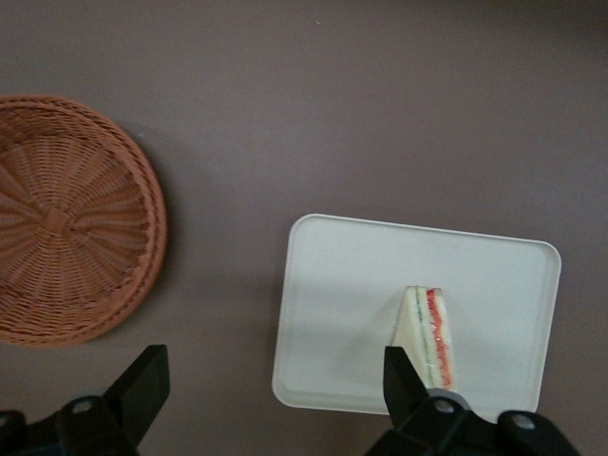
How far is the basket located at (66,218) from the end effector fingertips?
0.418 m
